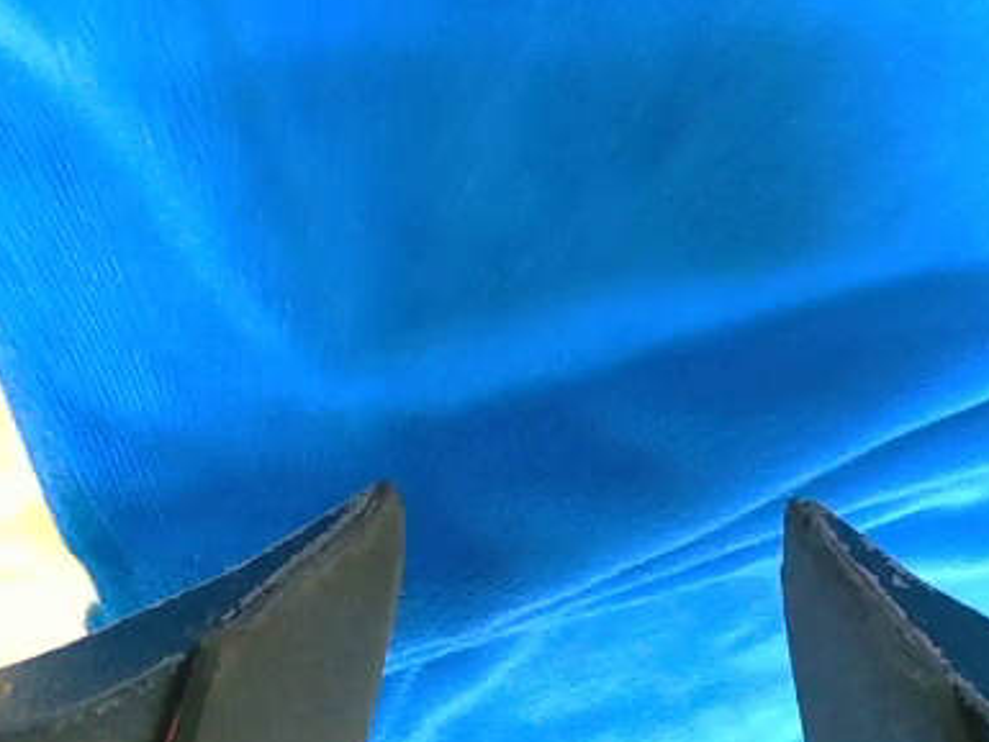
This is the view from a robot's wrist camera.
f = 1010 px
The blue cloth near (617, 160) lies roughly 64 mm from the fingertips.
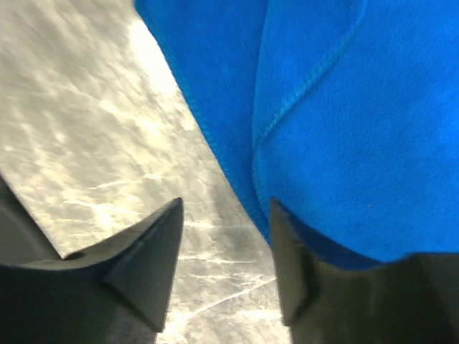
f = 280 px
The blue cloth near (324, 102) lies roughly 81 mm from the fingertips.
